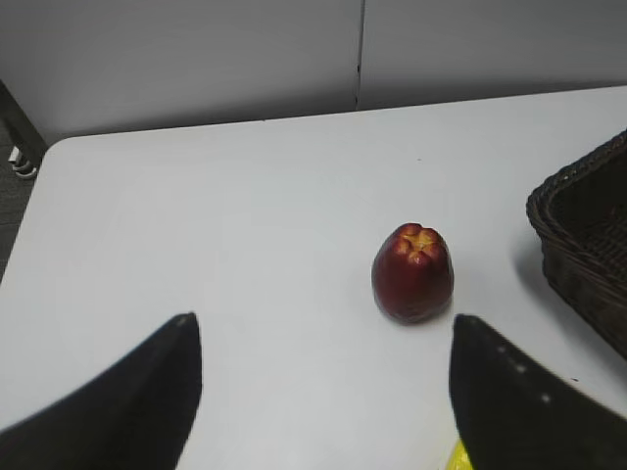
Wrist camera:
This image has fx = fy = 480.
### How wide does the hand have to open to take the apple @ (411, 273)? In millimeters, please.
About 68 millimeters, judging by the image.

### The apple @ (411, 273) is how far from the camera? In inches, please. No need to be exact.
I'd estimate 15 inches.

